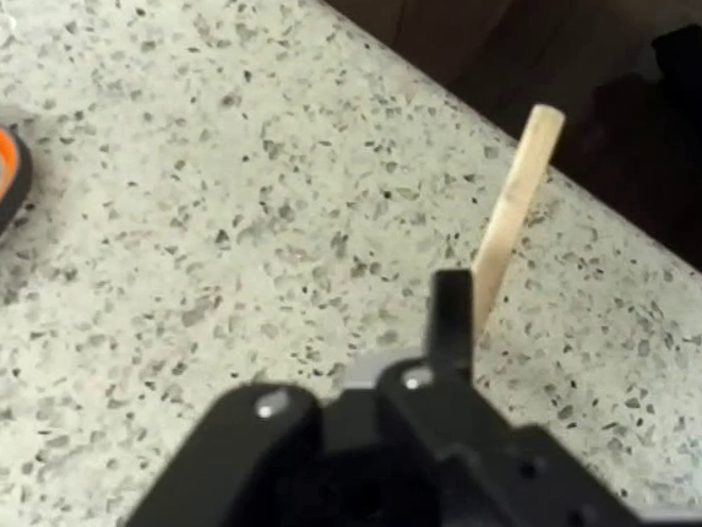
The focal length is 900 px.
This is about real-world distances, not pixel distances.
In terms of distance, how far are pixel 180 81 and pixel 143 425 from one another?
99 millimetres

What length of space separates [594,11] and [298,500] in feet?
4.17

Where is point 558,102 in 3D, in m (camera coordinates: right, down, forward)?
(0.290, -0.227, 1.229)

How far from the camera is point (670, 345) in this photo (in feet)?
0.85

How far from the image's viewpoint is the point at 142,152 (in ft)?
0.87

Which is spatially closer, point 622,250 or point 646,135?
point 622,250

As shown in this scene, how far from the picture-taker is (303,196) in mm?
265

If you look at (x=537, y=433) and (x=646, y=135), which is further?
(x=646, y=135)

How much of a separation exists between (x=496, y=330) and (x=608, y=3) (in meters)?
1.14

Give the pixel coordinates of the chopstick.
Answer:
[513,201]

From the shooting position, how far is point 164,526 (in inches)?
3.84

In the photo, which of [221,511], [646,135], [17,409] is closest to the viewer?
[221,511]

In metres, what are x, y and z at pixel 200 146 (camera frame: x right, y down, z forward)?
(-0.042, -0.034, 0.267)

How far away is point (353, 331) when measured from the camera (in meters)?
0.26

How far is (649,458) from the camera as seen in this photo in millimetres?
250

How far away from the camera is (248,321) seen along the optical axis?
0.26 m

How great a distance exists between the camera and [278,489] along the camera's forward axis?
0.345 feet

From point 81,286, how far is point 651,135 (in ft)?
3.62
